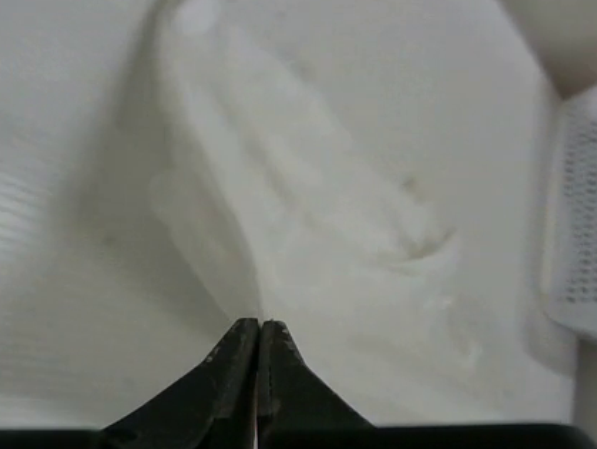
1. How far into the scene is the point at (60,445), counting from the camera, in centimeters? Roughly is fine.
3 centimeters
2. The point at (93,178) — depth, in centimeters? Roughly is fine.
24 centimeters
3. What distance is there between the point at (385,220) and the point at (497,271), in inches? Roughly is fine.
8 inches
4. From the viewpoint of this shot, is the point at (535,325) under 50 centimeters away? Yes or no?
No
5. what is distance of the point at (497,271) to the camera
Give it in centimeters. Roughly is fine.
56 centimeters
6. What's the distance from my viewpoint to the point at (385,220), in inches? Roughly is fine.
16 inches
